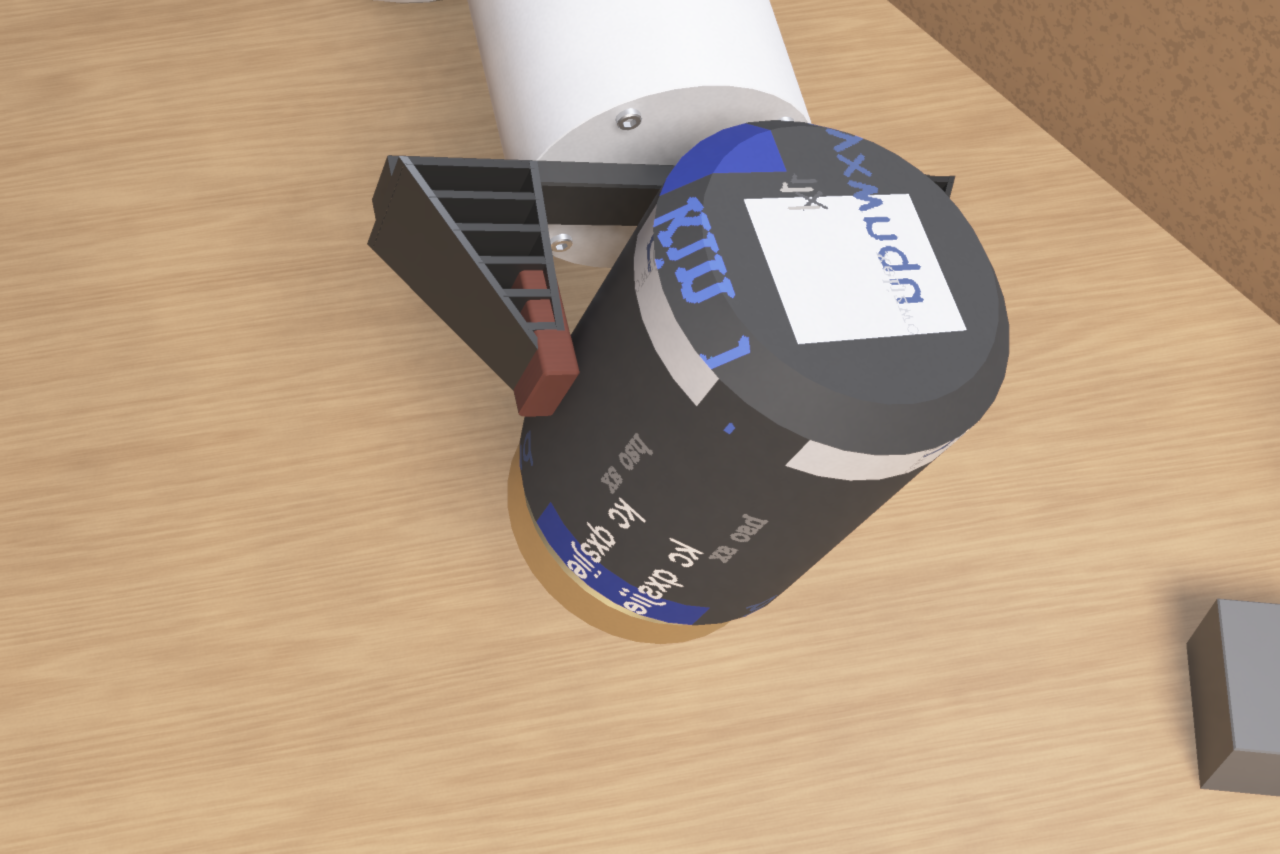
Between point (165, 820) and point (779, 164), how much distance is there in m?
0.288

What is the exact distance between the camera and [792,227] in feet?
0.812

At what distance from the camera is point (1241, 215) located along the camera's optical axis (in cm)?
51.1

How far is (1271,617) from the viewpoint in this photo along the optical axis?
1.403ft

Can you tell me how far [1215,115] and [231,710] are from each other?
36.8cm

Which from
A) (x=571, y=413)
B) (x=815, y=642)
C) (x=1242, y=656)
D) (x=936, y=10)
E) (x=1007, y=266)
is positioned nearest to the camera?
(x=571, y=413)

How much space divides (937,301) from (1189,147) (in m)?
0.306

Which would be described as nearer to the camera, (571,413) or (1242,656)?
(571,413)

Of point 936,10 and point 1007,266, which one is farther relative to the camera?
point 936,10

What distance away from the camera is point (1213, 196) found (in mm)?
517

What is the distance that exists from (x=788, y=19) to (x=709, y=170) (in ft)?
1.263

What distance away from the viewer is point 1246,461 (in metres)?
0.493

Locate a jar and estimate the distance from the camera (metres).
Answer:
[755, 380], 0.234 metres

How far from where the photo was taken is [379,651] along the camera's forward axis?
461 mm

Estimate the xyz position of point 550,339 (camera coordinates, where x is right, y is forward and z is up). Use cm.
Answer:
(-1.6, 27.2, 1.6)

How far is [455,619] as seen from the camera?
46.7cm

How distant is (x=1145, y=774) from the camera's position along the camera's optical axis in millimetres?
436

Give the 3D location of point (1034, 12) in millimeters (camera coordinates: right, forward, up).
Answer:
(143, 544, 150)
